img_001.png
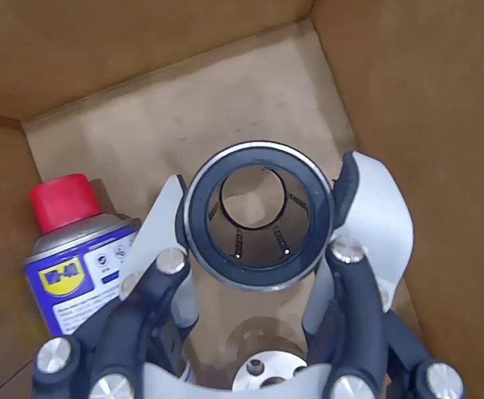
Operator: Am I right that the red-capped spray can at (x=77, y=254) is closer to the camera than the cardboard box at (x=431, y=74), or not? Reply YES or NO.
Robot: NO.
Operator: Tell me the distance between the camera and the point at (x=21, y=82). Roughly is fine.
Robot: About 0.17 meters.
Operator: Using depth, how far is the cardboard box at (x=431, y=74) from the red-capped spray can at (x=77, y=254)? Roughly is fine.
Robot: About 0.18 meters.
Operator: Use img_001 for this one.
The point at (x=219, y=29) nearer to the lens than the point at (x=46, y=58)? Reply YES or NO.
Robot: NO.
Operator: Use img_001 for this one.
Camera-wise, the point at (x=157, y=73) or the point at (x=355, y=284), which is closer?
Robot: The point at (x=355, y=284).
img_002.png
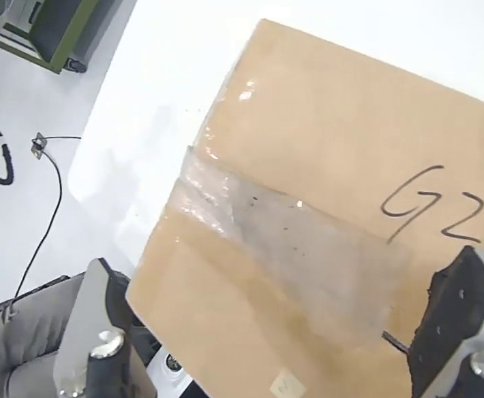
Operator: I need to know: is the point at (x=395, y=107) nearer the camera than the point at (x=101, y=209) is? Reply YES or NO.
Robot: YES.
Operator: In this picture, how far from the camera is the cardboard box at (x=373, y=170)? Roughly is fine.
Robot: About 0.17 meters.
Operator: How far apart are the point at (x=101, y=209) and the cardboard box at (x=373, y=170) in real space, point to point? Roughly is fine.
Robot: About 0.49 meters.
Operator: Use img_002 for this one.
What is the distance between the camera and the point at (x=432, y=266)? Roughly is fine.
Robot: About 0.15 meters.
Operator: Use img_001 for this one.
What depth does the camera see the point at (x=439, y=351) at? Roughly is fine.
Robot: About 0.21 meters.
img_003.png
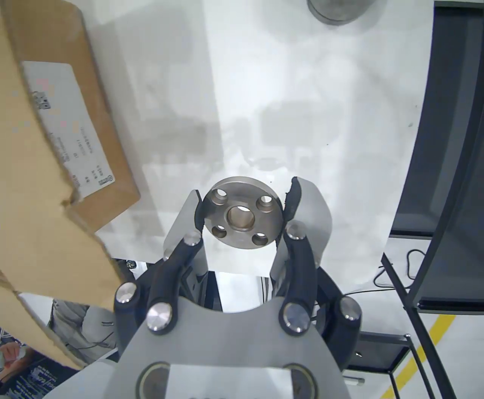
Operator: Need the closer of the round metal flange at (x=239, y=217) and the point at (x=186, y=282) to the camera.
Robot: The point at (x=186, y=282).
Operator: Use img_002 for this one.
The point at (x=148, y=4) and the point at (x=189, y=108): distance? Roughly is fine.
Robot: About 0.20 meters.
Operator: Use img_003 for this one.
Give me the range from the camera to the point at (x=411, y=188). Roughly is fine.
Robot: About 0.63 meters.
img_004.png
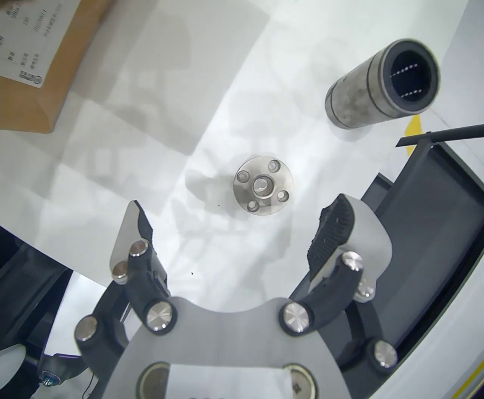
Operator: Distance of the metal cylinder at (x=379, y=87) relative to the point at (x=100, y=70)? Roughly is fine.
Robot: About 0.24 meters.
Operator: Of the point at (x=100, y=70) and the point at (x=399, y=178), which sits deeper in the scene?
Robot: The point at (x=399, y=178).
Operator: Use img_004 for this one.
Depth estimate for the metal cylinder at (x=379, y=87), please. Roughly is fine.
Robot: About 0.11 meters.
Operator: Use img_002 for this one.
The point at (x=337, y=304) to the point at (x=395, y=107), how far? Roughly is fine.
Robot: About 0.11 meters.
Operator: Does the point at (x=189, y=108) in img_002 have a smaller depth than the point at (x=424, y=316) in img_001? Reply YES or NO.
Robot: NO.
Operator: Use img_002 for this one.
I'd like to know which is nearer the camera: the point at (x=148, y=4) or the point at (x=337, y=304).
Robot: The point at (x=337, y=304).
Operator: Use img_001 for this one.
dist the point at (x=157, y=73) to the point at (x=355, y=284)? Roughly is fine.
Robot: About 0.20 meters.
